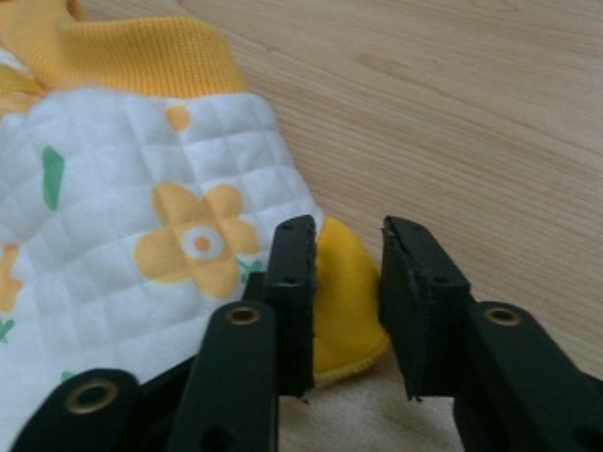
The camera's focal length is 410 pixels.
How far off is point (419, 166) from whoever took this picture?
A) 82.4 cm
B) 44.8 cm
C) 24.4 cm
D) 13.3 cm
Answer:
D
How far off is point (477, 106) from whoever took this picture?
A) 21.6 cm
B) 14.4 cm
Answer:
B
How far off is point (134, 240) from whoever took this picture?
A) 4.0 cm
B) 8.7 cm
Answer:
B
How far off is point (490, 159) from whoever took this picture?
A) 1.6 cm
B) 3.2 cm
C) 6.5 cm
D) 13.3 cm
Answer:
D
